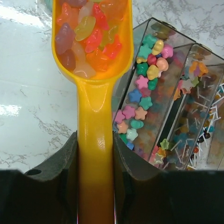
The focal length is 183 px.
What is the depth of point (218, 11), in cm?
34.6
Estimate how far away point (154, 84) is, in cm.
30.3
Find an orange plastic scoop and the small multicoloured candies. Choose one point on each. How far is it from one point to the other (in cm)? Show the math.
Orange plastic scoop: at (96, 139), depth ≈ 11.4 cm
Small multicoloured candies: at (90, 32), depth ≈ 12.6 cm
Difference in the image plane ≈ 7.2 cm
Depth difference = 12.6 - 11.4 = 1.2 cm
Straight-line distance = sqrt(difference in the image plane^2 + depth difference^2) = sqrt(7.2^2 + 1.2^2) = 7.3 cm
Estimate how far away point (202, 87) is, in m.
0.341
